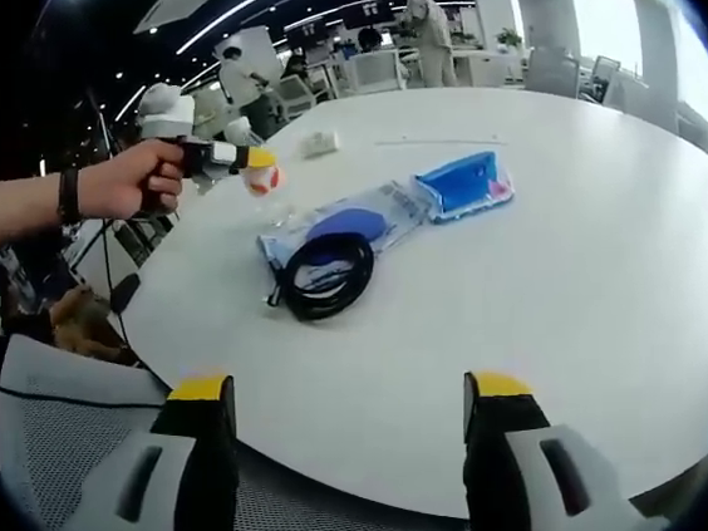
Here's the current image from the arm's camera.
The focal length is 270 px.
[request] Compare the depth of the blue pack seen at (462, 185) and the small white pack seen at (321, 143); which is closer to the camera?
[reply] The blue pack sits closer.
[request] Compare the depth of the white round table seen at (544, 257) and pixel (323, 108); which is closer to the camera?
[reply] The white round table seen at (544, 257) sits closer.
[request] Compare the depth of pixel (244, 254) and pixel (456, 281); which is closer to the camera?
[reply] Pixel (456, 281) sits closer.
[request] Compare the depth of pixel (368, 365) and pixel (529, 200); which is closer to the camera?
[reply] Pixel (368, 365) sits closer.
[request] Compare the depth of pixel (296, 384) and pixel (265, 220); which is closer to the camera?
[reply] Pixel (296, 384) sits closer.
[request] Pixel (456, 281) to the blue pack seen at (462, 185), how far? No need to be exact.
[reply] roughly 6 in
